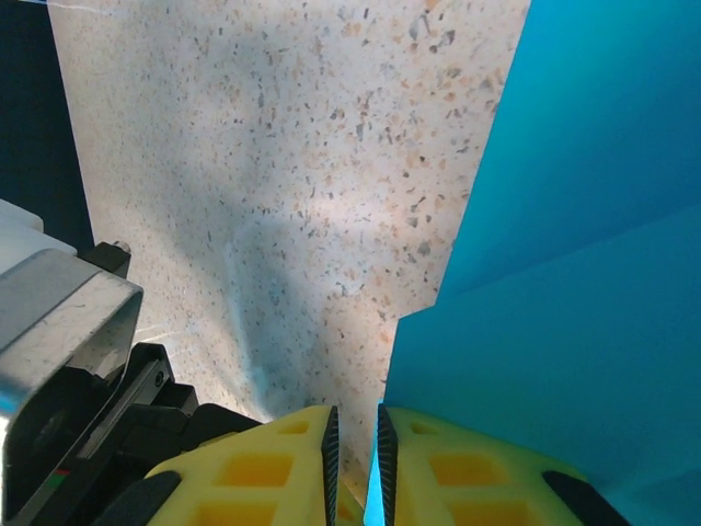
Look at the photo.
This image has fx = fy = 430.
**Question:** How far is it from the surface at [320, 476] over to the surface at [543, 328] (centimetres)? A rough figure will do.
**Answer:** Around 4 cm, point to point.

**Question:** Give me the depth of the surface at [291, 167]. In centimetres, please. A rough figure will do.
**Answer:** It's about 14 cm away.

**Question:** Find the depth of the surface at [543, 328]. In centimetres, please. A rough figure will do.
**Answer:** It's about 7 cm away.

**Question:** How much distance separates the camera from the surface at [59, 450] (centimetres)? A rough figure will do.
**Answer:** I'd say 12 cm.

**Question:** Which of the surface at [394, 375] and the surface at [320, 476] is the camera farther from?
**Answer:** Probably the surface at [394, 375].

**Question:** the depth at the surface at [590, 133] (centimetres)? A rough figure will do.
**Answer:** Maybe 6 cm.

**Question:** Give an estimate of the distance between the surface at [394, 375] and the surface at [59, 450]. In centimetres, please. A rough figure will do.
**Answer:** approx 10 cm

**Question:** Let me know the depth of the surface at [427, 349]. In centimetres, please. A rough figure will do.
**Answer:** I'd say 8 cm.

